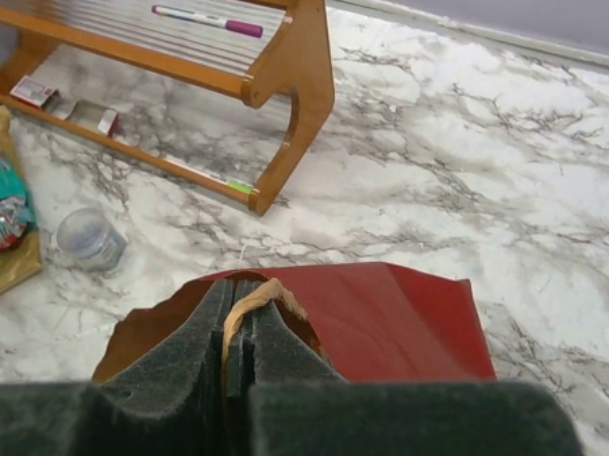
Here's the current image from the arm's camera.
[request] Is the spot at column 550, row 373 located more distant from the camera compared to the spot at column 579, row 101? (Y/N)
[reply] N
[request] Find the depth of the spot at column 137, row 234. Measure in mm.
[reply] 619
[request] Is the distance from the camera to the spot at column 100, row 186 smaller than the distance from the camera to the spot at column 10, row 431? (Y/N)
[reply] N
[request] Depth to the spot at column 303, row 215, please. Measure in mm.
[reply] 603
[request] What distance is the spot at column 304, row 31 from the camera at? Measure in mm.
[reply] 530
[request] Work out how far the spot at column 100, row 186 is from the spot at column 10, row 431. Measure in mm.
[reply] 680
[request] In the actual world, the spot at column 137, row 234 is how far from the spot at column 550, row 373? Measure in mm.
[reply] 453
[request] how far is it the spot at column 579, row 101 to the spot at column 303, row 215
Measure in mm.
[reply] 348
